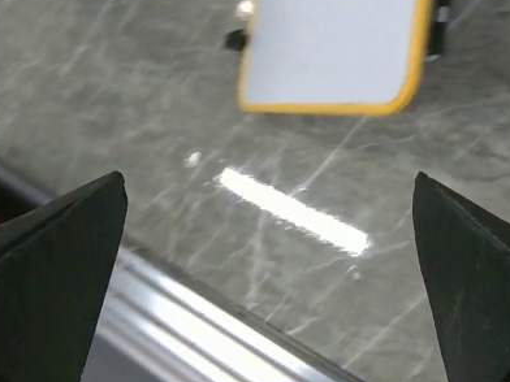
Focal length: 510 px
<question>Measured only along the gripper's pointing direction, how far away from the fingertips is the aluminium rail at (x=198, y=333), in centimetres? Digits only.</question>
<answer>6.8</answer>
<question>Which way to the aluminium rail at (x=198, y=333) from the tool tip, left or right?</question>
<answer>left</answer>
